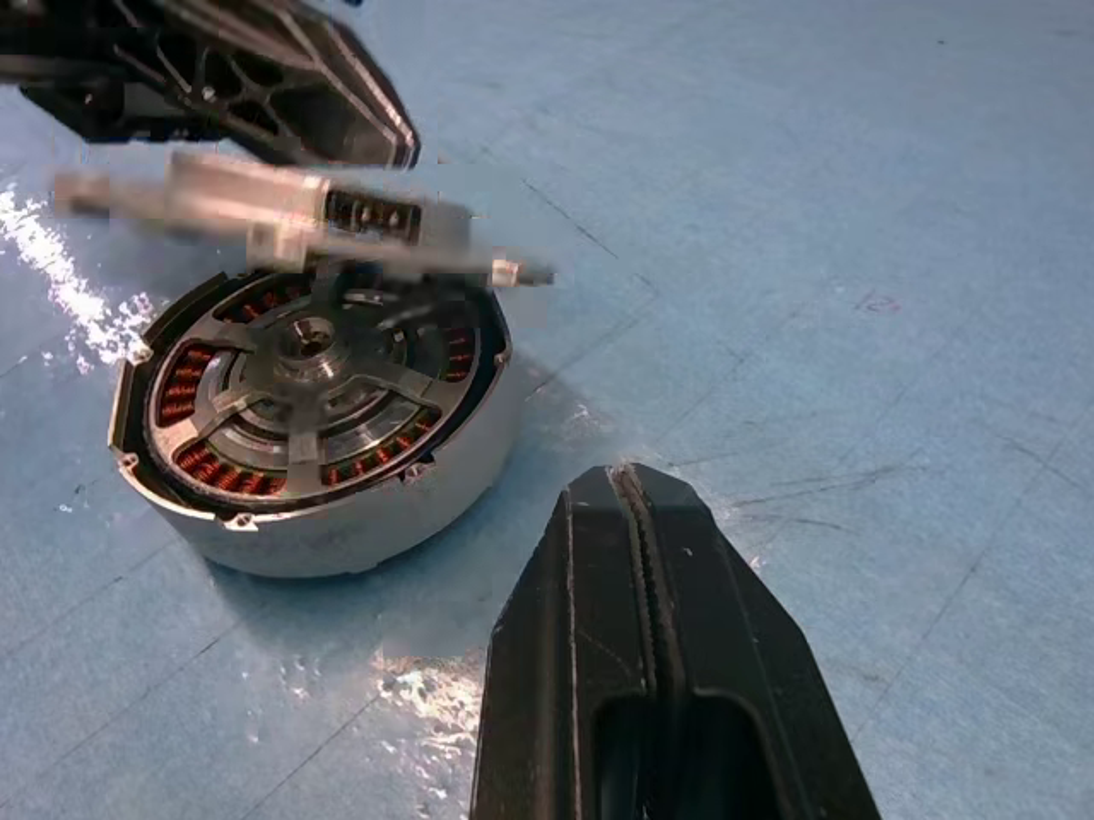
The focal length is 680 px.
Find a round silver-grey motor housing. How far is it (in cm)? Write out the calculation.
Position in the image: (317, 417)
Edges: (111, 444), (520, 397)
Apparent size = sqrt((520 - 111)^2 + (444 - 397)^2) = 412 px
Real size ≈ 9.2 cm
Depth = focal length * real size / apparent size = 680 * 9.2 / 412 = 15.2 cm
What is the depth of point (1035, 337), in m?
0.20
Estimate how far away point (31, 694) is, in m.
0.15
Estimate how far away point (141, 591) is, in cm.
16.2
